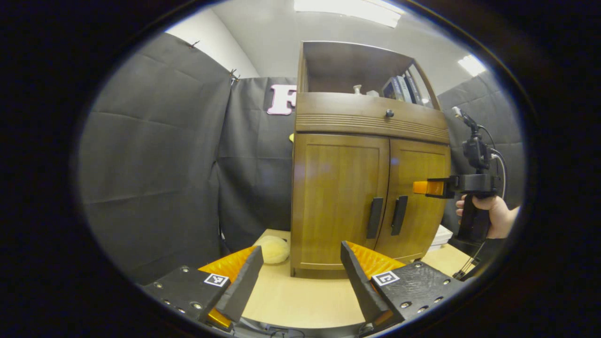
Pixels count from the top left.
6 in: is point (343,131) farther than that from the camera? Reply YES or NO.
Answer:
YES
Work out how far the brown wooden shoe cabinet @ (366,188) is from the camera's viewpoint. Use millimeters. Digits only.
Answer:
318
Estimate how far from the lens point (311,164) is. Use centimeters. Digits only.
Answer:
32.8
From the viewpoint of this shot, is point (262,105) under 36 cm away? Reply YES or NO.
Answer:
NO
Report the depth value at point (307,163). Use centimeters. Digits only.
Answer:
32.8
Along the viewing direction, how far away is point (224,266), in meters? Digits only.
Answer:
0.083
